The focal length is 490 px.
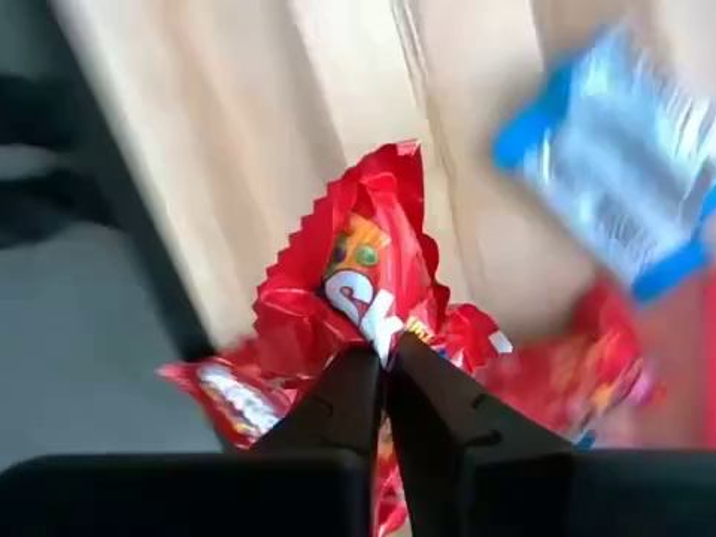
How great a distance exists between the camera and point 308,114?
0.683 ft

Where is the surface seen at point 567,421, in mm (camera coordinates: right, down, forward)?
(87, 64, 204)

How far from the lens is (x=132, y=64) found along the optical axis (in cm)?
21.1

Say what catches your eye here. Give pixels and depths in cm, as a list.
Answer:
- blue-and-white packet [630, 161]: 18.6 cm

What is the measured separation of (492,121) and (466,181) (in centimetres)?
2.6

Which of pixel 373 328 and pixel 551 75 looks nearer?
pixel 373 328

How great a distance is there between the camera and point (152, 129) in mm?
218

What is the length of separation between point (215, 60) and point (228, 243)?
0.267 feet

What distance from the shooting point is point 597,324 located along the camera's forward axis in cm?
20.8

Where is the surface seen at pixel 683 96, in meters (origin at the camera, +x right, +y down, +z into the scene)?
(0.122, -0.064, 0.184)

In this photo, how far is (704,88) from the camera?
18.9cm

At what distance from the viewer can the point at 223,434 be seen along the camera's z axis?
0.256m

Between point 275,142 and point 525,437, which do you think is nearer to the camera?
point 525,437

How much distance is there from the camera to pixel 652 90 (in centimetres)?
17.7

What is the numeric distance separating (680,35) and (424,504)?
0.655 ft

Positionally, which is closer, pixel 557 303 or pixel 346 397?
pixel 346 397

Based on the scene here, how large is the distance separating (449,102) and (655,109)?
7.5 centimetres

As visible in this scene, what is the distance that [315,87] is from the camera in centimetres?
20.5
